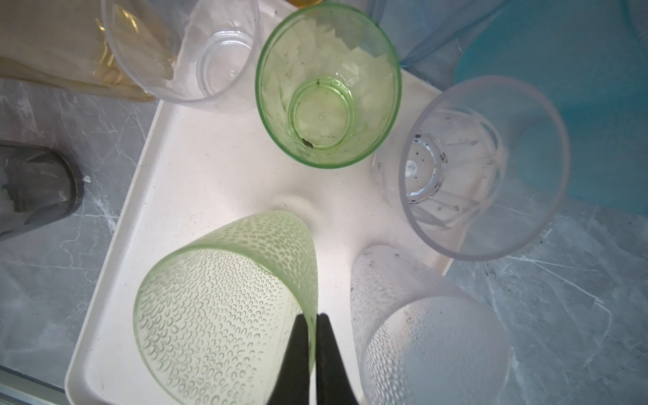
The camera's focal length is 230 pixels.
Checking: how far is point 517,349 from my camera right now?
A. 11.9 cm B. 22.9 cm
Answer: B
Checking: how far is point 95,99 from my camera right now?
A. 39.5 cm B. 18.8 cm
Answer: B
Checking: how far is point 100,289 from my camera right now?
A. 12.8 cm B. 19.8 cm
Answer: B
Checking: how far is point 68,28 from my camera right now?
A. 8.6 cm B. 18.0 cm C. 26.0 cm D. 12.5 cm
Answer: B
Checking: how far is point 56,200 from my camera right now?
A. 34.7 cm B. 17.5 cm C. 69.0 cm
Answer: B
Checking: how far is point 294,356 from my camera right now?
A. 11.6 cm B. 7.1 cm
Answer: B
